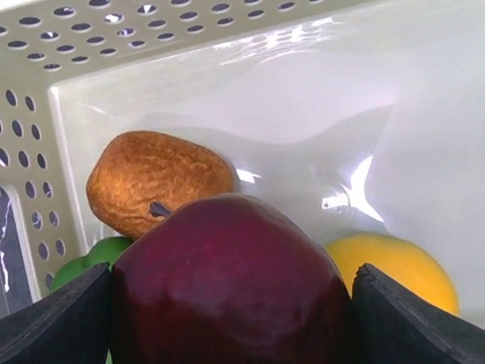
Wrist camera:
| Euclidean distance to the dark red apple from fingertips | 4.1 cm |
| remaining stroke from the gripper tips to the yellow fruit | 4.0 cm |
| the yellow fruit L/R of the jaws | right |
